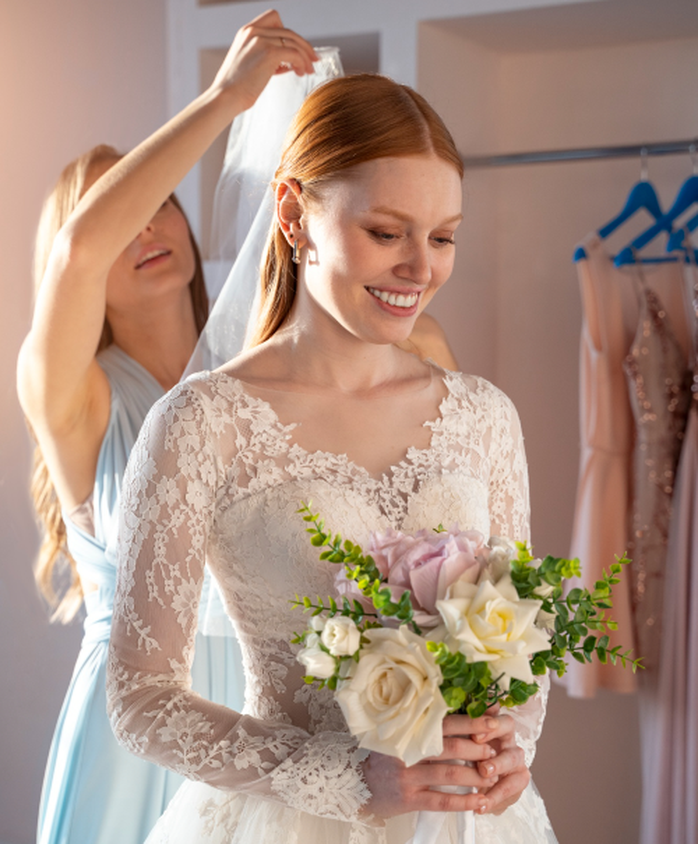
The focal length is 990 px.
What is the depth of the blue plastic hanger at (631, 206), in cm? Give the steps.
Edges: (646, 149), (573, 262)
True span: about 30.3 cm
Span in pixels = sqrt((646 - 573)^2 + (262 - 149)^2) = 135 px
Distance = focal length * true span / span in pixels = 990 * 30.3 / 135 = 222.2 cm
